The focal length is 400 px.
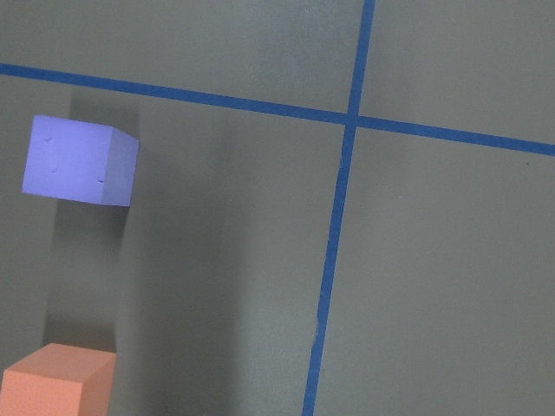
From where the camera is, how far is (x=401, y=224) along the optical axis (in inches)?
14.32

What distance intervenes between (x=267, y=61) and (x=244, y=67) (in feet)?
0.07

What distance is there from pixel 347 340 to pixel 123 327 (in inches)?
7.98

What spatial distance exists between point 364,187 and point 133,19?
0.856 ft

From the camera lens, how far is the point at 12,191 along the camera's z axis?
0.36 m

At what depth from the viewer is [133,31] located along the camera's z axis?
0.36 m

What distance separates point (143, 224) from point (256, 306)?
0.13 meters

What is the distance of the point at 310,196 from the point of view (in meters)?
0.36

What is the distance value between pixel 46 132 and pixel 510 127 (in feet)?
1.29

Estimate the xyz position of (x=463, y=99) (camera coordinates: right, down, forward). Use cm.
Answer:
(17.0, -9.8, 36.5)

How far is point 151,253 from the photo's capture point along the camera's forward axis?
0.36 metres

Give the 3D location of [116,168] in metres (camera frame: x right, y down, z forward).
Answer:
(-0.129, -0.031, 0.321)

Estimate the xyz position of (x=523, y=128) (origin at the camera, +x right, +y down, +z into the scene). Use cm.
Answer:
(22.5, -7.1, 36.5)

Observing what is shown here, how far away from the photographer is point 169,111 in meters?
0.36

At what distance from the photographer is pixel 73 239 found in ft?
1.19

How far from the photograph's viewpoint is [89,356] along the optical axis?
0.35 m

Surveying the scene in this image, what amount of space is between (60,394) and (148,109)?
0.798 ft

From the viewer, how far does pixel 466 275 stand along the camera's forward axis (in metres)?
0.36
